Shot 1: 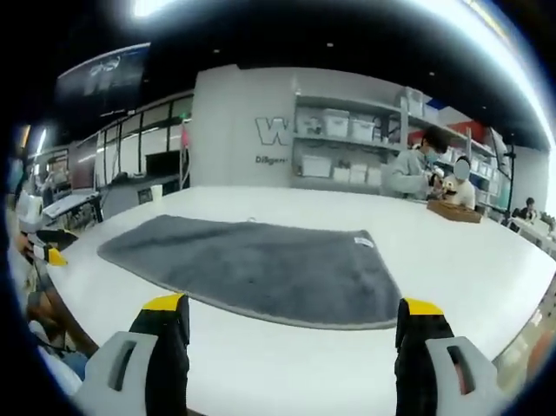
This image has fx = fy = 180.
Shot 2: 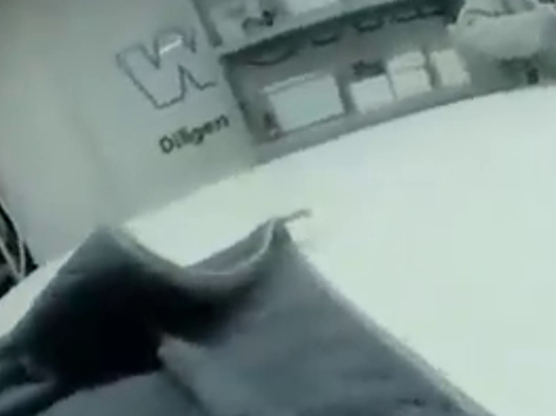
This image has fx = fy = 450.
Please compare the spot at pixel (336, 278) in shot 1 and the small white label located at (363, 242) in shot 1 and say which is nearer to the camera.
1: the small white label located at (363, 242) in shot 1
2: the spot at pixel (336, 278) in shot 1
2: the spot at pixel (336, 278) in shot 1
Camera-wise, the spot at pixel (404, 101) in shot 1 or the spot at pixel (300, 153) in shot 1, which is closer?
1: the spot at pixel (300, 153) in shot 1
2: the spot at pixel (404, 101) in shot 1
2: the spot at pixel (404, 101) in shot 1
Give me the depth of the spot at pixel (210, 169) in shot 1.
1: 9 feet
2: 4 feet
1: 9 feet
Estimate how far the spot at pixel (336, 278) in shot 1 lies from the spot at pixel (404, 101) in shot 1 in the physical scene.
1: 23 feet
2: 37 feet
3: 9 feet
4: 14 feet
3: 9 feet
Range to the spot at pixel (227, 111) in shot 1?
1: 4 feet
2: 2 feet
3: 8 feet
3: 8 feet
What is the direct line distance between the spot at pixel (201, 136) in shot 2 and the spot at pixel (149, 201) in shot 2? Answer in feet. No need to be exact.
2 feet
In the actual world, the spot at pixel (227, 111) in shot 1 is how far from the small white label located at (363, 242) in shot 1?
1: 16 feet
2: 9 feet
2: 9 feet
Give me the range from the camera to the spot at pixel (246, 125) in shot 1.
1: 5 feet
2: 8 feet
2: 8 feet
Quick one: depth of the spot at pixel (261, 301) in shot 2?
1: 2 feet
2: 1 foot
2: 1 foot
